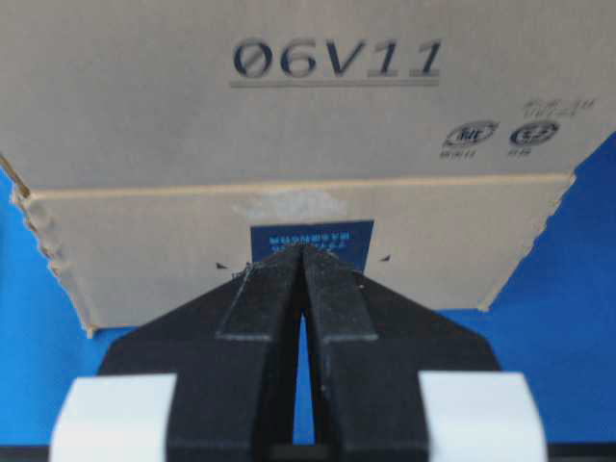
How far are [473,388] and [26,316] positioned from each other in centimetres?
26.5

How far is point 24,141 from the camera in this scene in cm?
19.2

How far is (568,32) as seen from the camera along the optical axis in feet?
0.569

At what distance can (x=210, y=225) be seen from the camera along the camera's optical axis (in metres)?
0.239

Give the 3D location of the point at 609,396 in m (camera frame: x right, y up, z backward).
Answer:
(0.148, -0.076, -0.303)

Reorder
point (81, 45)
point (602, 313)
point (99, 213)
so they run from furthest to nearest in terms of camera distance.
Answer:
1. point (602, 313)
2. point (99, 213)
3. point (81, 45)

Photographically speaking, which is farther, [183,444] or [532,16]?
[532,16]

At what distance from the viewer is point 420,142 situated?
21.0 cm

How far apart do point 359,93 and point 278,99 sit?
0.024m

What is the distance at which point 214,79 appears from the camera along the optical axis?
0.582 feet

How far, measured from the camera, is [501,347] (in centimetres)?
31.1

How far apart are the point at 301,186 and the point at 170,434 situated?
154 mm

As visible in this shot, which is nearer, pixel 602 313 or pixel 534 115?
pixel 534 115

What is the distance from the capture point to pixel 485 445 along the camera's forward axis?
0.079m

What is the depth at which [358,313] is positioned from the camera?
0.108m

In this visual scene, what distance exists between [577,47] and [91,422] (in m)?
0.165

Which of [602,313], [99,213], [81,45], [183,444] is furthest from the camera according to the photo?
[602,313]

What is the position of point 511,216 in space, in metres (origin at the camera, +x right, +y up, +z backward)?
(0.084, 0.010, -0.254)

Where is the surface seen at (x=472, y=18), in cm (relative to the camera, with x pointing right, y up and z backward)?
(4.5, 5.9, -16.6)

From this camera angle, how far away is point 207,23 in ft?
0.527

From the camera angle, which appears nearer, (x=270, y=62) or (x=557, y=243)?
(x=270, y=62)

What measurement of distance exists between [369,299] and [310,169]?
0.108m

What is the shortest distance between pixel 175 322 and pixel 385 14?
0.334ft
